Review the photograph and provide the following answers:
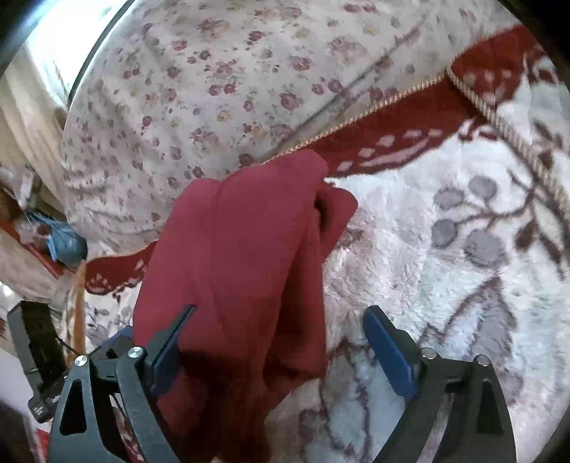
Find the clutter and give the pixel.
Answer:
(60, 242)

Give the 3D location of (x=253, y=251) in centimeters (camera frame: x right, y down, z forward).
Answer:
(-1.6, 0.4, 12.2)

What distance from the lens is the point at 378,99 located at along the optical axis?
0.754 ft

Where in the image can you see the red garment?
[242,270]

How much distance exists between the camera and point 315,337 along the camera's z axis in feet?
0.35

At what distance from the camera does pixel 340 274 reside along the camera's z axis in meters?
0.14

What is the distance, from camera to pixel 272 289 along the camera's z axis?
4.39 inches

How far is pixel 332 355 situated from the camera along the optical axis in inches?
4.48

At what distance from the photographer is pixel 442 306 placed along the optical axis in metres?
0.09

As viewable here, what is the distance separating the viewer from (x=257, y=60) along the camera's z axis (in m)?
0.24

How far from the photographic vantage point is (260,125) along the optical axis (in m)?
0.29

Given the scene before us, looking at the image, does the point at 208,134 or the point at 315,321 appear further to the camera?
the point at 208,134

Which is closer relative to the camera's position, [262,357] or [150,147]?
[262,357]

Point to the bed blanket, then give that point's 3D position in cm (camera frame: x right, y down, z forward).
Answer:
[410,249], at (8.2, 0.3, 12.3)

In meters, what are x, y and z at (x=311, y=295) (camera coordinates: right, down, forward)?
(0.017, 0.027, 0.117)

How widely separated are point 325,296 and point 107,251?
2.479 ft

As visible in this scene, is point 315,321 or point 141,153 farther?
point 141,153

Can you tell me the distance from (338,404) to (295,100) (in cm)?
33.2

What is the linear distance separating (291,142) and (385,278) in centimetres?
24.6

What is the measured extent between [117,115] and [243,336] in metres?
0.53
